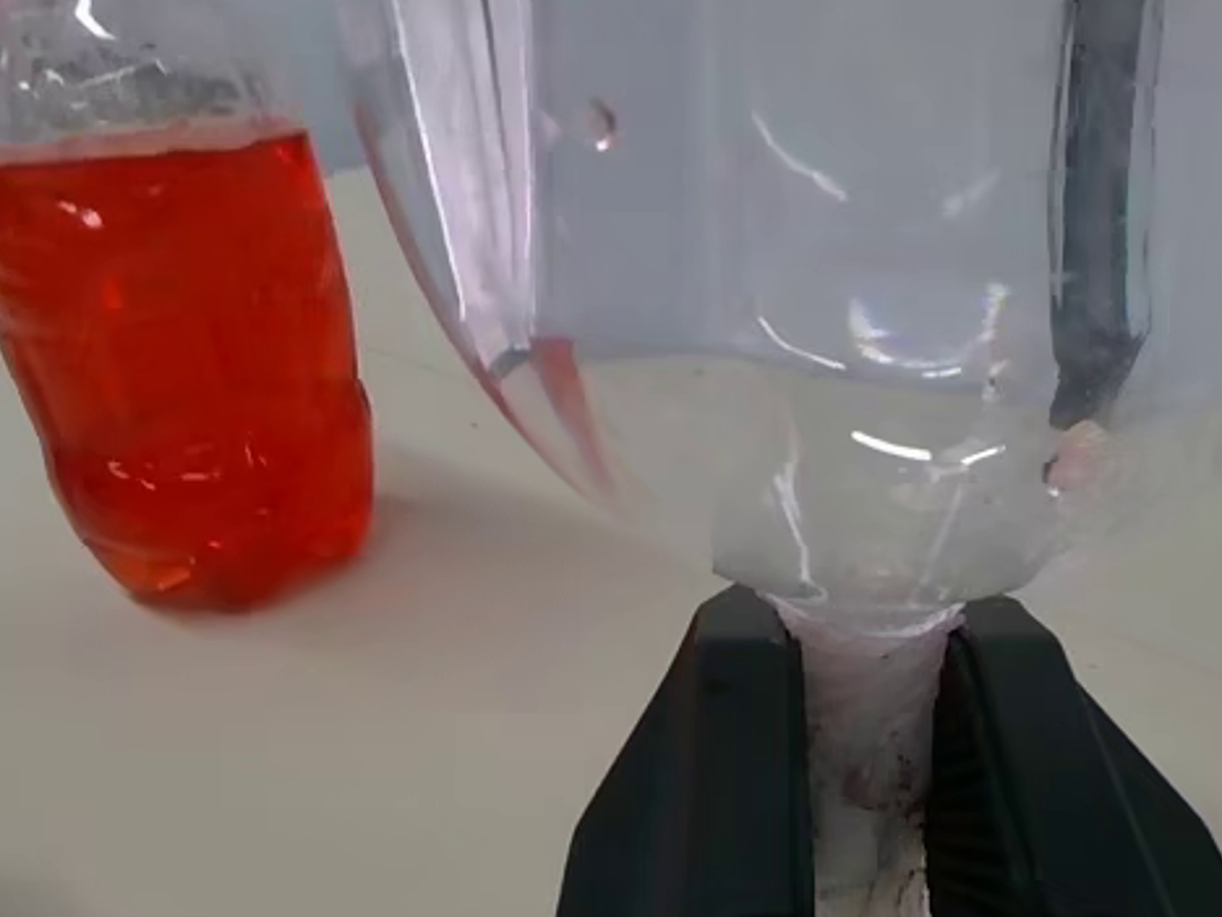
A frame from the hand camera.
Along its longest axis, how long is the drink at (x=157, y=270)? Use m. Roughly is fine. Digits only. 0.11
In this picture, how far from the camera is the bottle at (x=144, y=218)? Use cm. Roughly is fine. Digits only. 21
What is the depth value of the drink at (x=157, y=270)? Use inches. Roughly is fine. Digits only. 8
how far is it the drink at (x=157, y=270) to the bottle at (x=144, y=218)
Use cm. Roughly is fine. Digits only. 1
